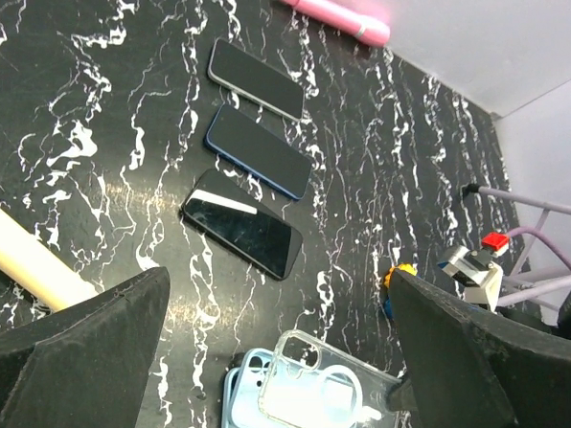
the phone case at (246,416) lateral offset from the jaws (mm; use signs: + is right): -33
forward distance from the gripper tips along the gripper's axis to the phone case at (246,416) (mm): 11
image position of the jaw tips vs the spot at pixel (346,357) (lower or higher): higher
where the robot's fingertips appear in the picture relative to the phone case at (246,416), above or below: above
